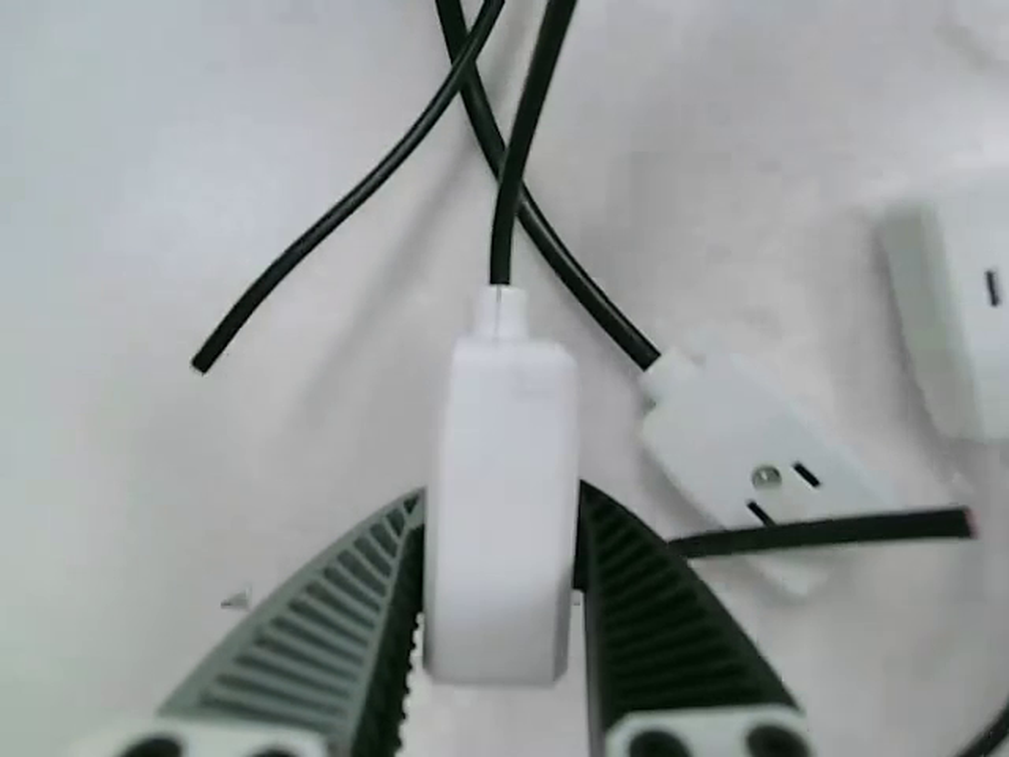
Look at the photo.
Please check if the white block-shaped plastic plug's width goes beyond 5 centimeters.
=> No.
Next: overall length of the white block-shaped plastic plug.
=> Best guess, 5.8 centimeters.
Depth estimate for the white plastic socket, please.
=> Around 12.2 centimeters.
I want to know how far the white plastic socket at (749, 459) is from the white block-shaped plastic plug at (502, 505).
=> Looks like 4.7 centimeters.
